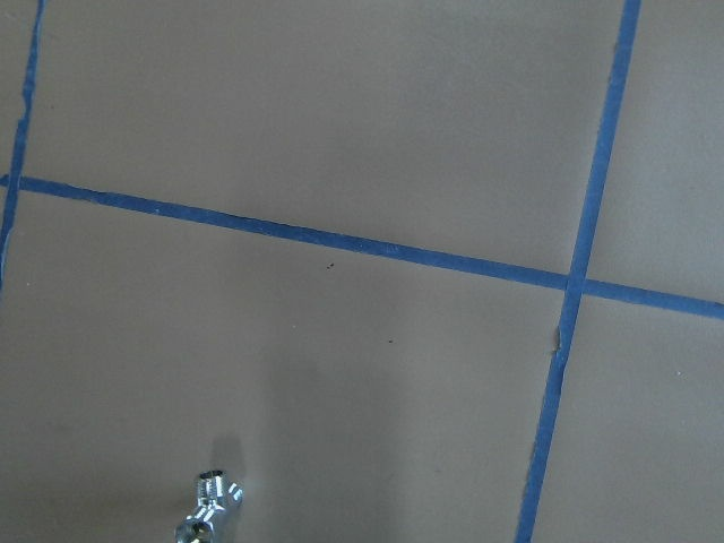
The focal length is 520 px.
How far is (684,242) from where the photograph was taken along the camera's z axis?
0.330m

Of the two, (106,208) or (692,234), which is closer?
(692,234)

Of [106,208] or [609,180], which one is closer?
[609,180]

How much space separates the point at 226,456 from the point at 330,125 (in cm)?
24.1

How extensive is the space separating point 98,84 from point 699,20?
15.86 inches

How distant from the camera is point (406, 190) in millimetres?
349

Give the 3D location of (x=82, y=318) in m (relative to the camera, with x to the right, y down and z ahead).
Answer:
(-0.203, 0.035, 0.376)

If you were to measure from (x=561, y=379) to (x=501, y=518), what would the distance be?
0.330 feet

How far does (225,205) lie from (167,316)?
0.290 feet

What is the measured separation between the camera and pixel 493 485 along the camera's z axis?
346mm

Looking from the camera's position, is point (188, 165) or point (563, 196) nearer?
point (563, 196)

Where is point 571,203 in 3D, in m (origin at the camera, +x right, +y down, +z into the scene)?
(0.134, -0.043, 0.337)

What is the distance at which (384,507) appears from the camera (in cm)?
35.4

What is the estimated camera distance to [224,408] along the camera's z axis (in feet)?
1.200

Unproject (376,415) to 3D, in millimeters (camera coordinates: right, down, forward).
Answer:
(9, 99, 354)

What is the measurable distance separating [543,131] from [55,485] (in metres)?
0.424

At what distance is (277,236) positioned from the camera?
359 millimetres

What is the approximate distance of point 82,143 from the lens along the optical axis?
37.4 cm

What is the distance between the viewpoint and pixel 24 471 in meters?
0.384

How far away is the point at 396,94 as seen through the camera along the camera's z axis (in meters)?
0.349

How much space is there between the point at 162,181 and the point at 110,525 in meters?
0.251
